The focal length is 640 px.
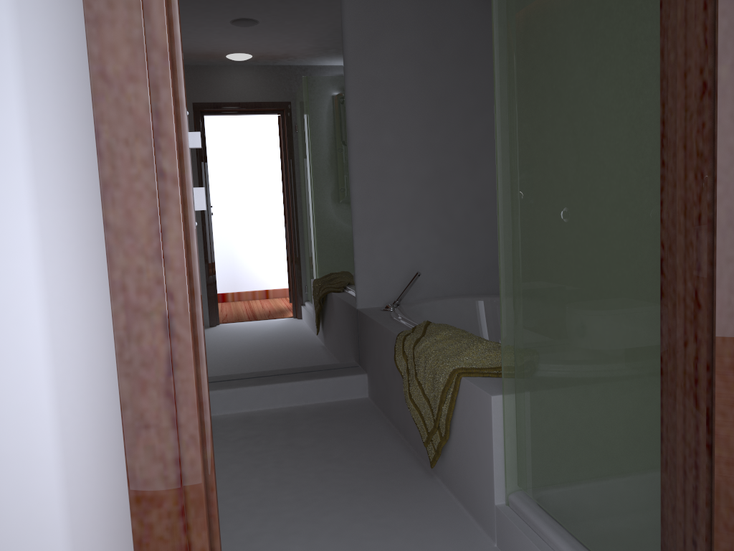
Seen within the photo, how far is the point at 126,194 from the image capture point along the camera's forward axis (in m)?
0.67

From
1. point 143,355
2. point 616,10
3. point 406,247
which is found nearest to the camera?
point 143,355

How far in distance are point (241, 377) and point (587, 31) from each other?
2.57 meters

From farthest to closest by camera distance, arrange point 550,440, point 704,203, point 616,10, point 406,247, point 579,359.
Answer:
1. point 406,247
2. point 550,440
3. point 579,359
4. point 616,10
5. point 704,203

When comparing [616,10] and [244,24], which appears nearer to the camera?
[616,10]

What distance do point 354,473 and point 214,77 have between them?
2.06 metres

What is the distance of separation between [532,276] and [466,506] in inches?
34.2

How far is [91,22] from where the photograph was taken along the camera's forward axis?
2.12ft

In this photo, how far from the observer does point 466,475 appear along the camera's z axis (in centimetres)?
206

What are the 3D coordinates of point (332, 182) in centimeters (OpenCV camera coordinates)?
(-19, -50, 341)

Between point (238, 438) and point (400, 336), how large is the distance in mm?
890

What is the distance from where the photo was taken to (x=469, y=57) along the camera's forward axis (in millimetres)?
3550

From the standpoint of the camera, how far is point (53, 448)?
724 millimetres

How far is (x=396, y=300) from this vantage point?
11.2ft

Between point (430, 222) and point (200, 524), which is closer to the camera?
point (200, 524)

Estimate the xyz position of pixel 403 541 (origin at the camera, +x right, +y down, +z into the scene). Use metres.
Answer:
(0.11, 0.80, 1.92)

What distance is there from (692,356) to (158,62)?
0.82 meters

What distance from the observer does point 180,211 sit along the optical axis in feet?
2.25

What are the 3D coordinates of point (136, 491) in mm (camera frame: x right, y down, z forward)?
(-253, 237, 698)

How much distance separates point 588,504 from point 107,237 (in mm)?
1258

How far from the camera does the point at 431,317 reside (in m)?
3.42

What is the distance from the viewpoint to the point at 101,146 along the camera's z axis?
659 mm

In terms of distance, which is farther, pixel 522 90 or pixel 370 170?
pixel 370 170
